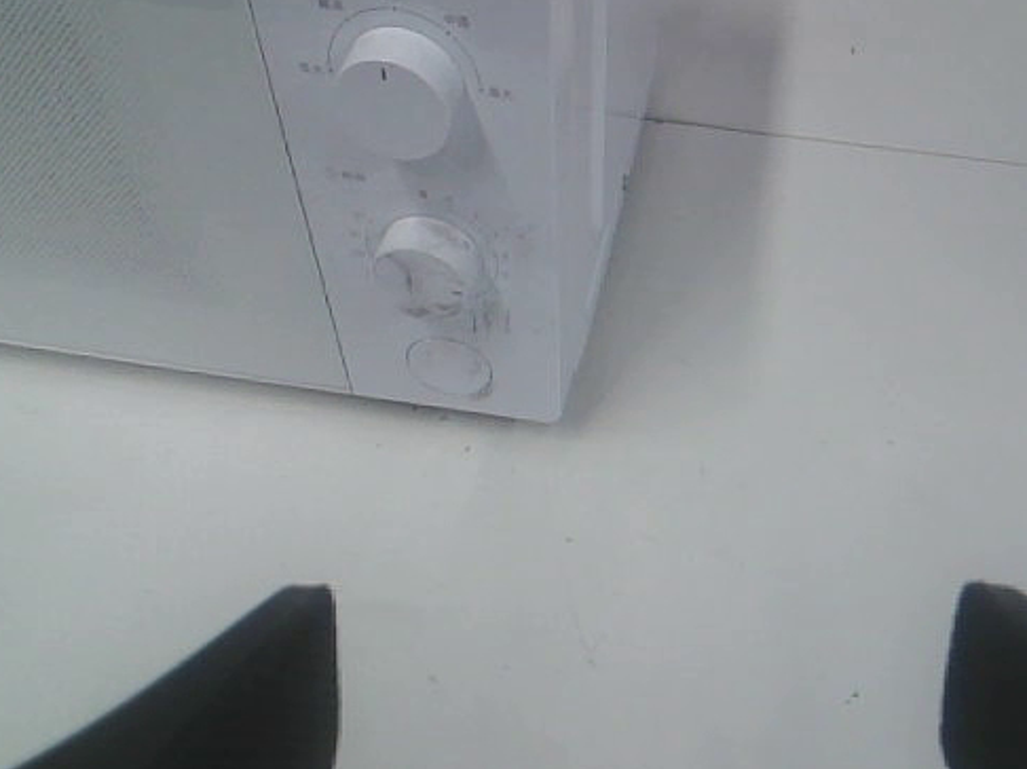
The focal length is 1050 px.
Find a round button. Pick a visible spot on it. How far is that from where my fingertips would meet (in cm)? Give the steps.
Where the fingertips would meet: pixel (647, 660), depth ≈ 12.0 cm
Round button: pixel (400, 87), depth ≈ 31.1 cm
Ahead = object depth - fingertip depth = 31.1 - 12.0 = 19.1 cm
Right of the fingertips ≈ -7.2 cm
Down from the fingertips ≈ -11.9 cm
Total distance = √(ahead² + right² + down²) = √(19.1² + (-7.2)² + (-11.9)²) = 23.6 cm
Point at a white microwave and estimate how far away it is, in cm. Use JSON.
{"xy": [311, 153], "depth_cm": 35.7}
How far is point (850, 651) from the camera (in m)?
0.41
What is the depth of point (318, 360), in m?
0.45
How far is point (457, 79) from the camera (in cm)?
32.2
